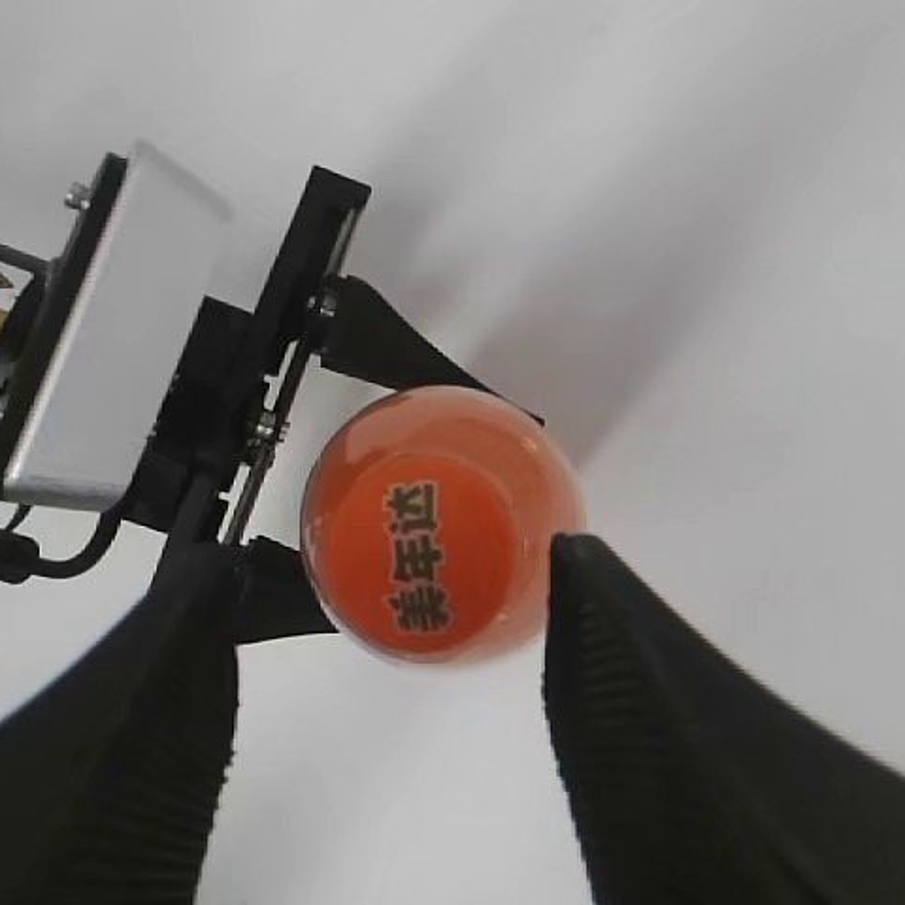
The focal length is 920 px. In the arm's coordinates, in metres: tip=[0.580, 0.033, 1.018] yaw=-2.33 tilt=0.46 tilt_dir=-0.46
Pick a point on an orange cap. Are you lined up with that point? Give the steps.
Orange cap: pixel (442, 494)
Spot straight below the gripper: (405, 592)
Offset right in the image ~ 0.005 m
Offset up in the image ~ 0.015 m
Image right, in the arm's axes = (cos(yaw), sin(yaw)) = (cos(-2.33), sin(-2.33)) = (-0.688, -0.725)
Image up, in the arm's axes = (-sin(yaw), cos(yaw)) = (0.725, -0.688)
Move = offset right * image right + offset up * image up = 0.005 * (-0.688, -0.725) + 0.015 * (0.725, -0.688) = (0.007, -0.014) m
Target = tip + move = (0.580, 0.033) + (0.007, -0.014) = (0.587, 0.019) m
Distance to move = sqrt(0.007**2 + (-0.014)**2) = 0.016 m
Lined up (within 0.02 m)? 0.016 < 0.02, so yes
